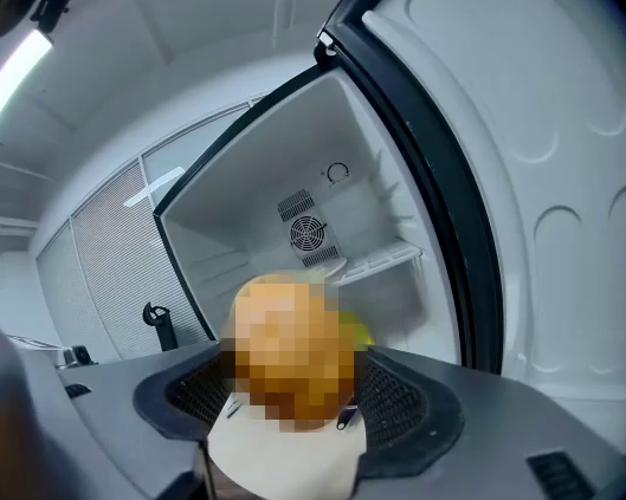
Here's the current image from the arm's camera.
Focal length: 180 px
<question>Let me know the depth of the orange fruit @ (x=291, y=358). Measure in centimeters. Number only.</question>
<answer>7.2</answer>
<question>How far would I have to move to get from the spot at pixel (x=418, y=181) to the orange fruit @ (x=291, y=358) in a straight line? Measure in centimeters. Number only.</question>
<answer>17.1</answer>
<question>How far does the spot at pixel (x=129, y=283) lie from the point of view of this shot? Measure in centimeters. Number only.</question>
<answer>102.1</answer>
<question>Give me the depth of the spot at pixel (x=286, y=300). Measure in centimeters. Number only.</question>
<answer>8.4</answer>
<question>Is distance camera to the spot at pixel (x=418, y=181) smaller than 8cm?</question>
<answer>No</answer>
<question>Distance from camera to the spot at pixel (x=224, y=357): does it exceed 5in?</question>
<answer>No</answer>
